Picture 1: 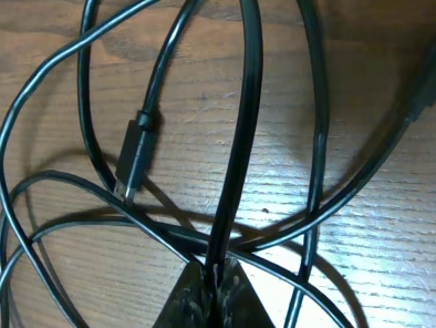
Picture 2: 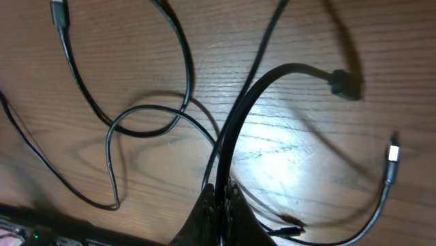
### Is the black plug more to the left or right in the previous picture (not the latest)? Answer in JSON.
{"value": "left"}

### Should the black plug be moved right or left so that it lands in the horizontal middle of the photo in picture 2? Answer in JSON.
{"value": "left"}

